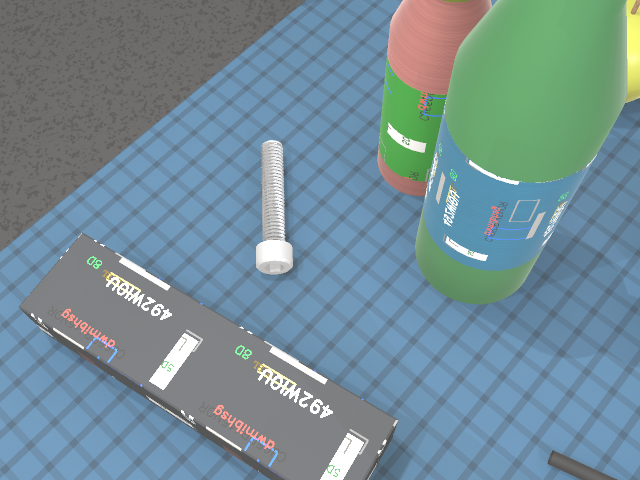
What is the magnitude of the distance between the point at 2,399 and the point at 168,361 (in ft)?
0.305

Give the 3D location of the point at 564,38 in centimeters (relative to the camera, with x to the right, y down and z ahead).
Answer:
(7.2, -6.0, 21.5)

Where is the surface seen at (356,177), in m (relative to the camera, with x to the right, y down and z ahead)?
(0.020, -0.034, 0.399)

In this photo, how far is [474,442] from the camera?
332 mm

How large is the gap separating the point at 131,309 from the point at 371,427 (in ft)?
0.390

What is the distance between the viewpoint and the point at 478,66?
0.240 m

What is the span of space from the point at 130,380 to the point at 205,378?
1.32 inches

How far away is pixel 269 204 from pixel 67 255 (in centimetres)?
10.2

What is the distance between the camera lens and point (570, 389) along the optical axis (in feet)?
1.124

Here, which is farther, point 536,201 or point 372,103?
point 372,103

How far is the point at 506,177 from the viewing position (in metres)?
0.261

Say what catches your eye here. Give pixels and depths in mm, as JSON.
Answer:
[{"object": "bolt", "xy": [273, 214], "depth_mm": 372}]

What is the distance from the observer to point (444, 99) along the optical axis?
31.9 centimetres

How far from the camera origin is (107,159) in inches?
46.19

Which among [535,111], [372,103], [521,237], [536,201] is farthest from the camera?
[372,103]

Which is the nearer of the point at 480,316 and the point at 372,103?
the point at 480,316

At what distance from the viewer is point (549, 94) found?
8.97 inches

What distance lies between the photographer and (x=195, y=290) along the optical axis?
36.9 centimetres
